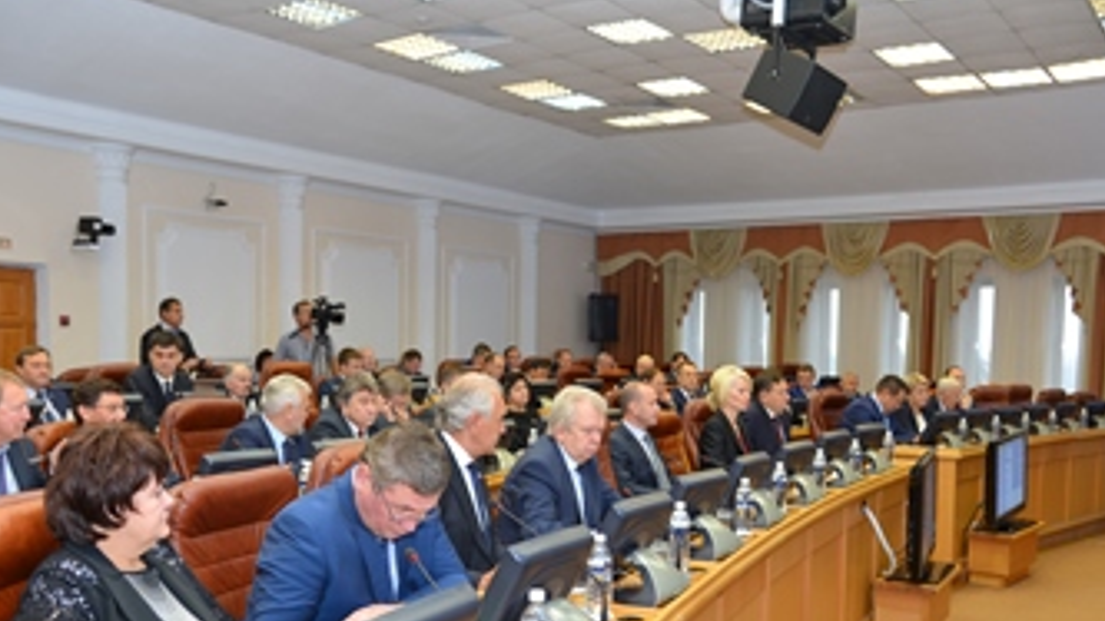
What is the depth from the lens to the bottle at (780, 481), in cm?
460.0
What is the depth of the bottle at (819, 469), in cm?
491.6
